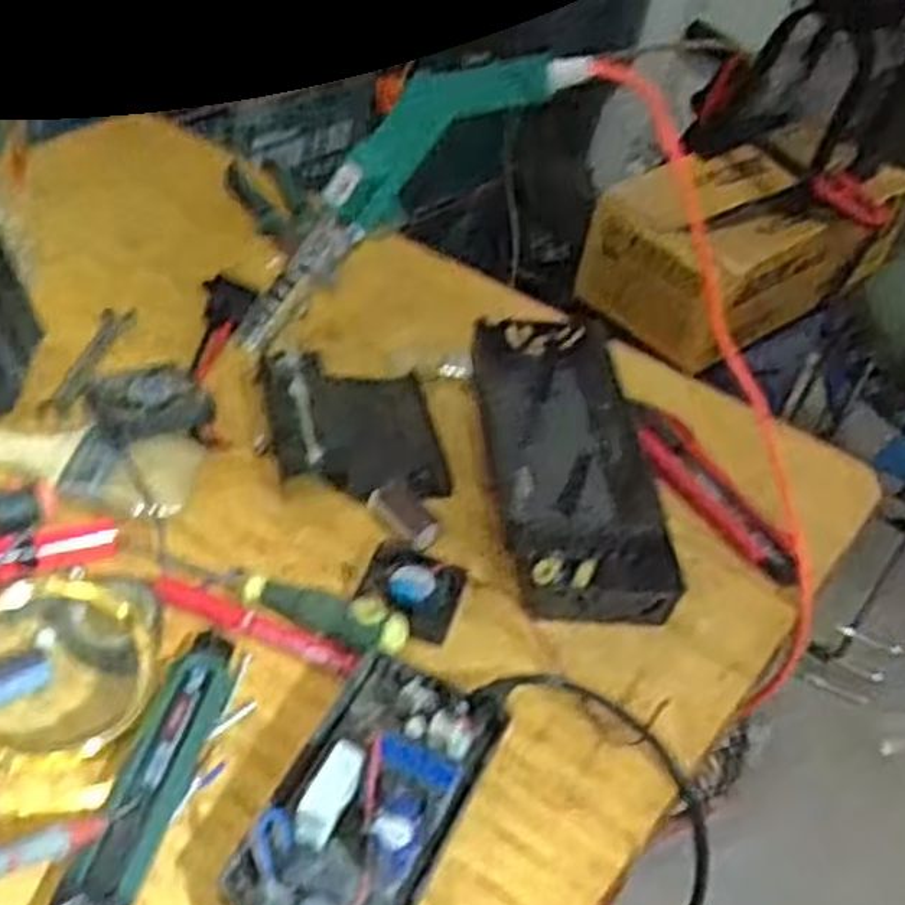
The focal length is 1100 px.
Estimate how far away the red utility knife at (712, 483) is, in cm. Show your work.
Edge pixels: (629, 402), (791, 585)
Real span parallel to the image plane ≈ 13.9 cm
Apparent span = √((791 − 629)² + (585 − 402)²) = 244 px
Depth = focal length × real span / apparent span = 1100 × 13.9 / 244 = 62.7 cm
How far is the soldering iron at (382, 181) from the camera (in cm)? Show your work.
Edge pixels: (241, 346), (591, 57)
Real span parallel to the image plane ≈ 23.8 cm
Apparent span = √((591 − 241)² + (346 − 57)²) = 454 px
Depth = focal length × real span / apparent span = 1100 × 23.8 / 454 = 57.7 cm
